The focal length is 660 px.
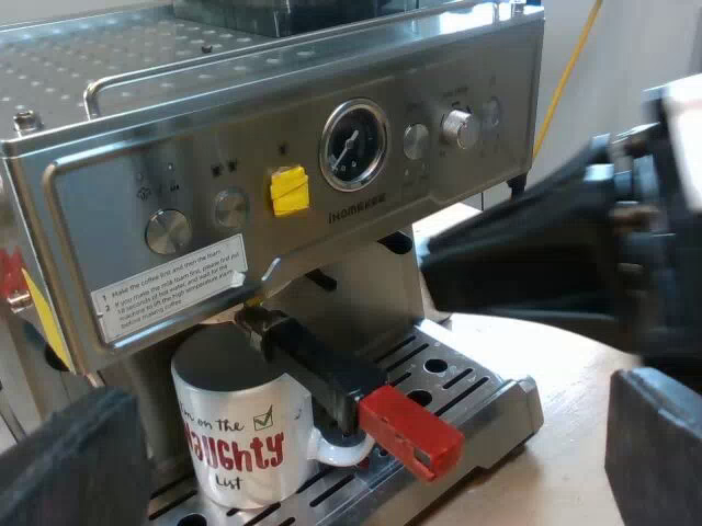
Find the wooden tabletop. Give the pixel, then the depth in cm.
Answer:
(570, 384), 59.6 cm

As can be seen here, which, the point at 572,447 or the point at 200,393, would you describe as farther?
the point at 572,447

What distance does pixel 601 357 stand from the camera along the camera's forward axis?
62.6 cm

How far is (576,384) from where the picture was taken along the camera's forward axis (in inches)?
23.47

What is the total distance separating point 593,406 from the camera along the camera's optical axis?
0.571 meters

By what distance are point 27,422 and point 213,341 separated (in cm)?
14.8

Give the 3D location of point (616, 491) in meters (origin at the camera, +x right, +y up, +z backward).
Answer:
(0.044, -0.036, -0.115)

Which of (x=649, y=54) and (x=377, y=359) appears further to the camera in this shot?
(x=649, y=54)

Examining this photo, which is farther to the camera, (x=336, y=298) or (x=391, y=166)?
(x=336, y=298)

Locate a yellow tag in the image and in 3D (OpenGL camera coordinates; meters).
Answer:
(289, 190), at (-0.033, 0.041, -0.305)

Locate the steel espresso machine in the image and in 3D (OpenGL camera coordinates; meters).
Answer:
[132, 208], at (-0.088, 0.027, -0.258)

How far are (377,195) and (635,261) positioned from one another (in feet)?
0.591

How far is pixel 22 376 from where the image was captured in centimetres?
38.6

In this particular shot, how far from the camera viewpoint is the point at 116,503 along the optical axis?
110mm

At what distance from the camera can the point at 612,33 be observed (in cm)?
140.4

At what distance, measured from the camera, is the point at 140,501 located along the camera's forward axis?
0.119 meters

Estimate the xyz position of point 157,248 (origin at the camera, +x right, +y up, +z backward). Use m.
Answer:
(-0.083, 0.013, -0.272)

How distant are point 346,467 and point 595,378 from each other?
10.64 inches

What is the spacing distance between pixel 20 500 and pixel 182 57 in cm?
28.1

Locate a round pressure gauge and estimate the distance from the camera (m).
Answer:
(353, 144), 0.329 m

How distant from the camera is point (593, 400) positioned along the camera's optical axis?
57.6cm

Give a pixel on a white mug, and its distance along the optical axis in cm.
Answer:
(230, 438), 39.3 cm
